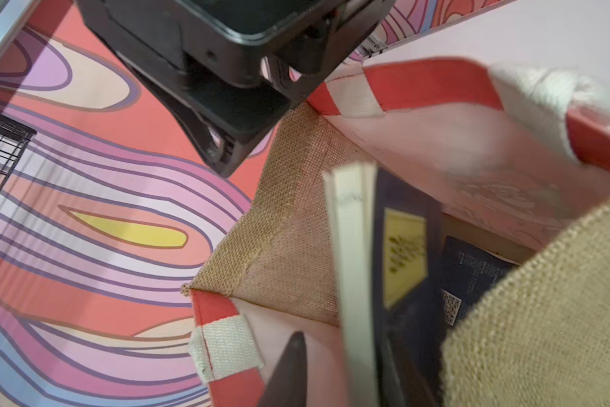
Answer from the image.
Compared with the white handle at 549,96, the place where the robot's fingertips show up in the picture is lower.
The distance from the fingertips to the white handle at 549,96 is 9.9 cm.
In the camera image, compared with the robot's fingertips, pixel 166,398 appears lower.
